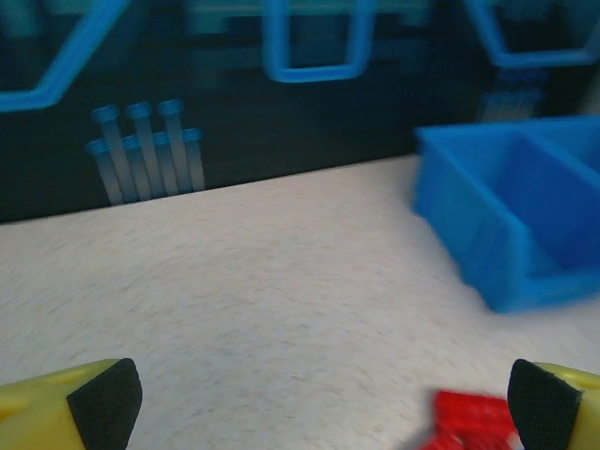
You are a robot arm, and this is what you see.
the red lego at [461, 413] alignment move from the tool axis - Right by 11.4 centimeters / down by 20.0 centimeters
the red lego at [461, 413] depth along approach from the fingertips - 15.3 centimeters
